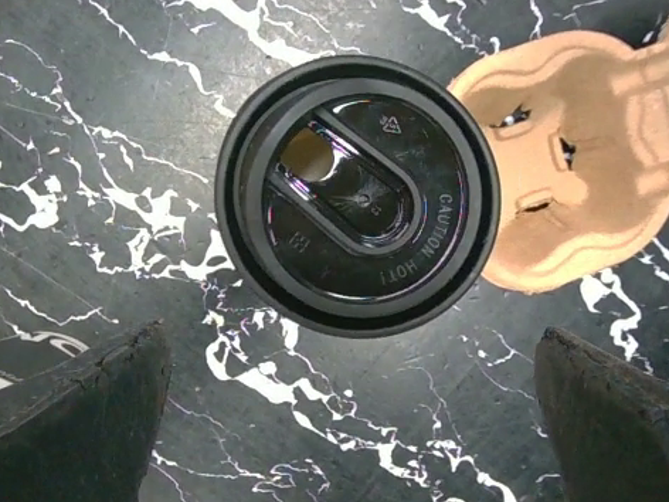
The approach-axis offset between the TCP and the black round plastic lid is 6 centimetres.
